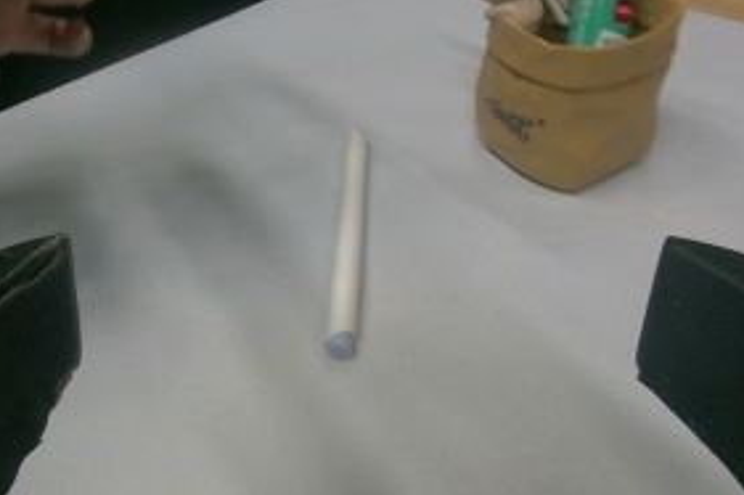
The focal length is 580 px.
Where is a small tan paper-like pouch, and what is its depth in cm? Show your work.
Position in the image: (565, 99)
Opposite edges: (485, 60), (658, 100)
Size in the image = √((658 − 485)² + (100 − 60)²) = 178 px
Actual size ≈ 7.5 cm
Distance from the camera = focal length × actual size ÷ size in the image = 580 × 7.5 ÷ 178 = 24.4 cm
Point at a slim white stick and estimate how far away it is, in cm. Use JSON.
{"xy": [340, 345], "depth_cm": 22.7}
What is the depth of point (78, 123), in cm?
42.1
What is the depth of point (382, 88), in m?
0.375
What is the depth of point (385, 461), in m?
0.199
